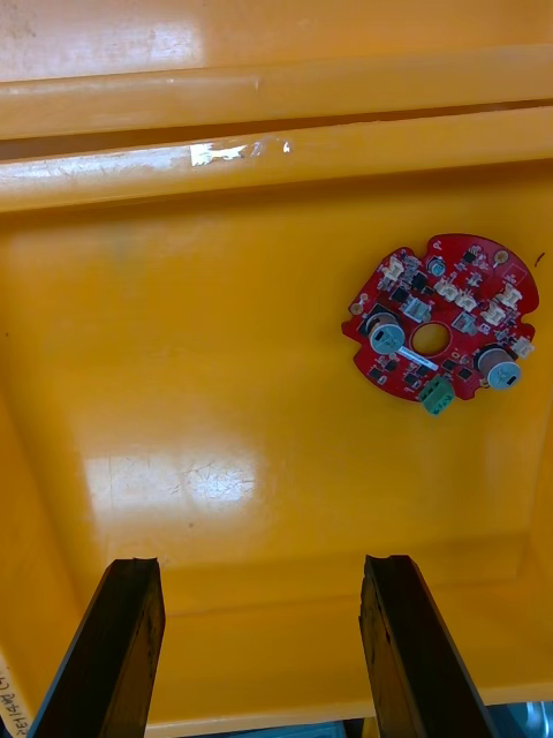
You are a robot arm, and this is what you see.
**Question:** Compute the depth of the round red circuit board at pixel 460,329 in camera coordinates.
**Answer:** The camera is 22.3 cm from the round red circuit board at pixel 460,329.

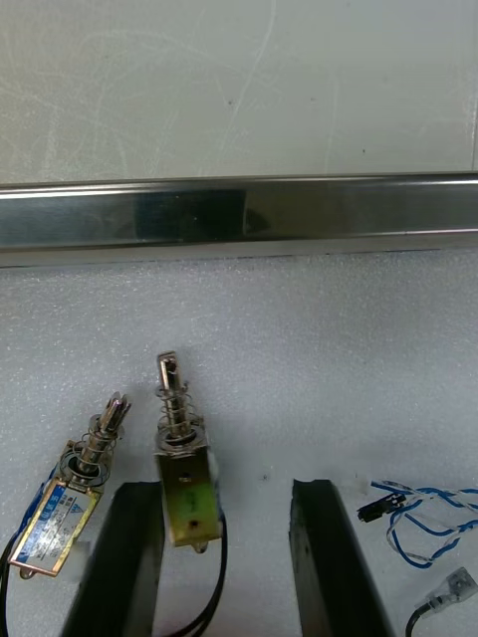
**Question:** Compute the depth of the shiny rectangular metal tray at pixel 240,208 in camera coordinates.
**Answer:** The camera is 8.0 cm from the shiny rectangular metal tray at pixel 240,208.

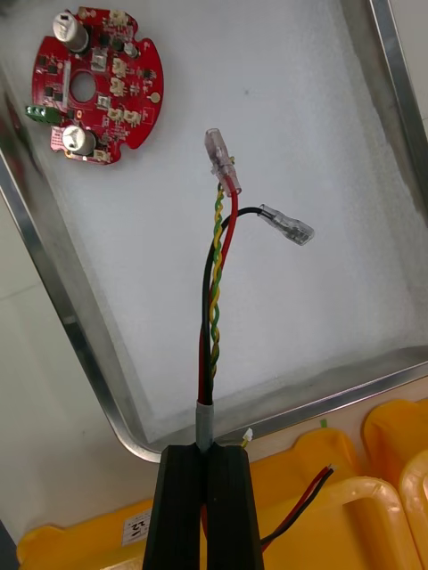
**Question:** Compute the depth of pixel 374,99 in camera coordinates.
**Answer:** The camera is 22.9 cm from pixel 374,99.

